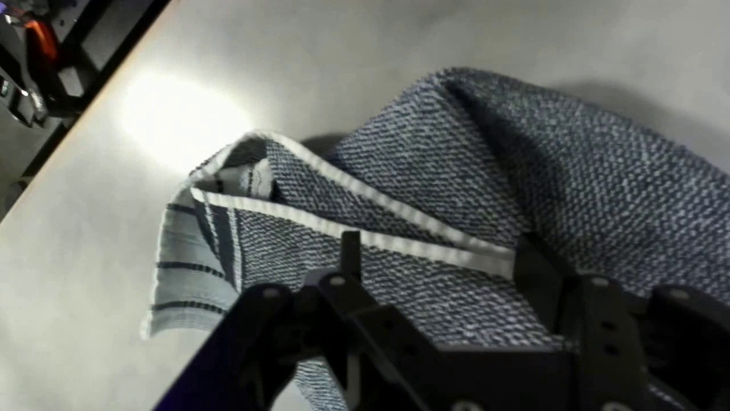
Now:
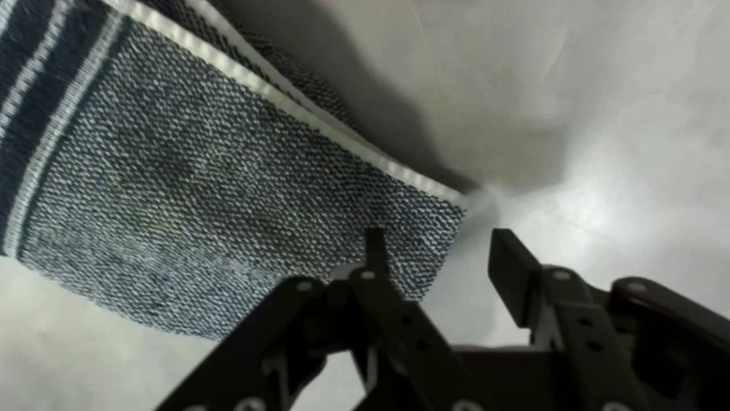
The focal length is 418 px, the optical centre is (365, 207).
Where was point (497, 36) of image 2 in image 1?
out of view
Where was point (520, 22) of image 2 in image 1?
out of view
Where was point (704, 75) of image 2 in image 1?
out of view
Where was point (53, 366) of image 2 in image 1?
out of view
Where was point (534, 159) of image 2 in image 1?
out of view
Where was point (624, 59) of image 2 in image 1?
out of view
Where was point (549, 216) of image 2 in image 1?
out of view
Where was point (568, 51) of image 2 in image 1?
out of view
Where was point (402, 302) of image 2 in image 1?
on the gripper
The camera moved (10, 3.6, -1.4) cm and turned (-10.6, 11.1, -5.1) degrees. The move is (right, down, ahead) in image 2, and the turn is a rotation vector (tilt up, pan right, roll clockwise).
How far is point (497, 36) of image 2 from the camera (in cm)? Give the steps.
In image 1: out of view, so can't triangulate
Depth by eye: about 21.5 cm
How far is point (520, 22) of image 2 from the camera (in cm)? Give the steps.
In image 1: out of view, so can't triangulate
Depth by eye: about 21.1 cm
